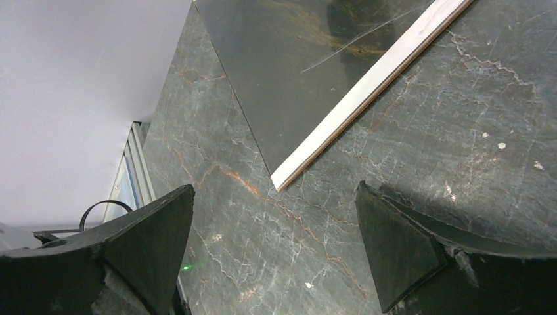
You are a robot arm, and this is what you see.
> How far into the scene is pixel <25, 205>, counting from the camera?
53.5cm
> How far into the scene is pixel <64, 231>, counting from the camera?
59.9cm
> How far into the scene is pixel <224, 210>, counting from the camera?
26.6cm
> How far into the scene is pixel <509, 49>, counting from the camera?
11.5cm
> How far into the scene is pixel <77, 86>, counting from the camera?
45.3cm
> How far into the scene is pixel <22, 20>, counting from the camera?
37.4cm
